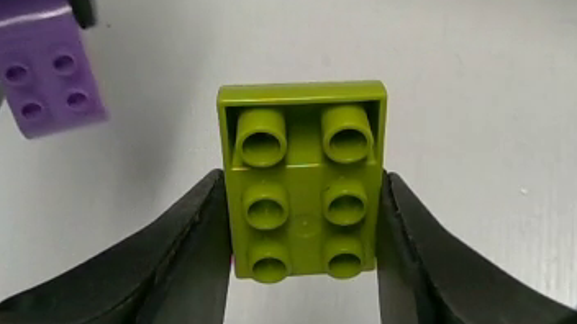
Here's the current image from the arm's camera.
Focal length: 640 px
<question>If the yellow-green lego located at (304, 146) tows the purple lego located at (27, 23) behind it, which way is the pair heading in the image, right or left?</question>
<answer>right</answer>
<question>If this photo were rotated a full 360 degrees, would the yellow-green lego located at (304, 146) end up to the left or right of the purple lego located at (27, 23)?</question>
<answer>right</answer>
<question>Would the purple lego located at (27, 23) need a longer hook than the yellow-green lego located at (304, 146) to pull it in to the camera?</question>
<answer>yes</answer>
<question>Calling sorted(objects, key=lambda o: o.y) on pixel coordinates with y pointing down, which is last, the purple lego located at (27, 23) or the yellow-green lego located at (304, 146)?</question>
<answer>the yellow-green lego</answer>
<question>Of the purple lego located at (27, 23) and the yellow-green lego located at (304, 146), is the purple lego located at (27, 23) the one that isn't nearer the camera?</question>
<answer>yes</answer>
